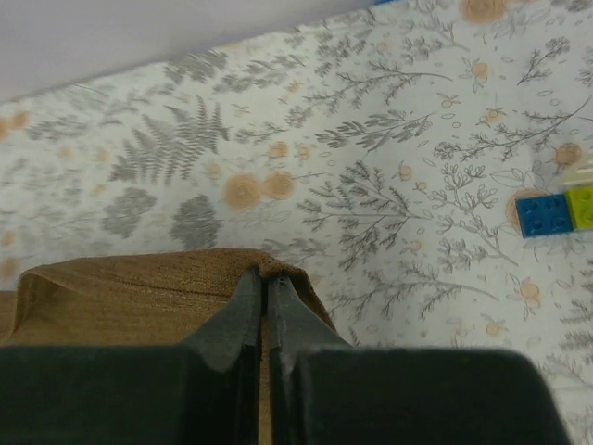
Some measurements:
Q: Which one is closer up, the surface at (x=78, y=78) or the surface at (x=171, y=241)?
A: The surface at (x=171, y=241).
Q: How far is it from the surface at (x=290, y=122) over to the surface at (x=412, y=232) in inches? Round it.
A: 6 in.
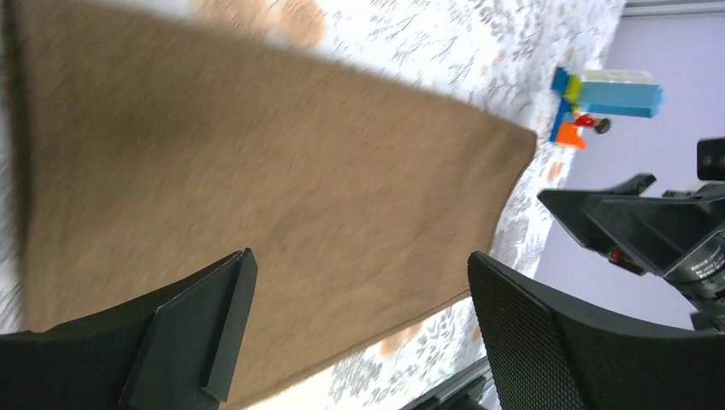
Q: Which one is closer up, the surface at (x=105, y=18) or the surface at (x=692, y=285)?
A: The surface at (x=105, y=18).
Q: How far is it from the surface at (x=651, y=168) over to the surface at (x=108, y=122) in inches? Round it.
A: 34 in.
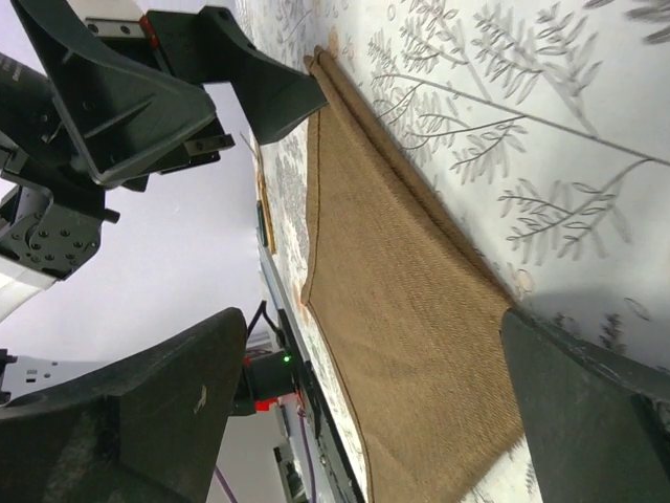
Q: Which one is closer up, the surface at (x=474, y=446) or the surface at (x=307, y=370)?
A: The surface at (x=474, y=446).
Q: How far is it from the surface at (x=474, y=446) over to the surface at (x=609, y=57) in inches? Round it.
A: 6 in.
